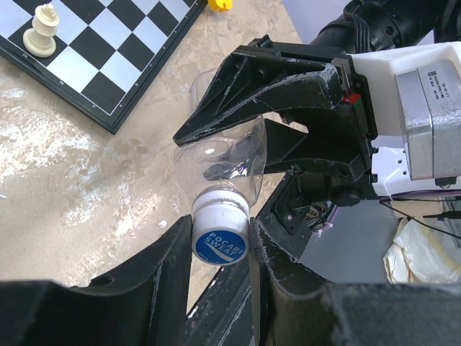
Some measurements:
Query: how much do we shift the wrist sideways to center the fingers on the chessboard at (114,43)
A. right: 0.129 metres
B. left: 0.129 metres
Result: B
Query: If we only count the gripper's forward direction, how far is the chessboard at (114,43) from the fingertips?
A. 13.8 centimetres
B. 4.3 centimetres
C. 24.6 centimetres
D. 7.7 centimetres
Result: C
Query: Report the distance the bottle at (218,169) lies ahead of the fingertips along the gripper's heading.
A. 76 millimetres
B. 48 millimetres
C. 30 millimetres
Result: C
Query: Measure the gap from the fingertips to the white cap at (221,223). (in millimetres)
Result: 17 millimetres.
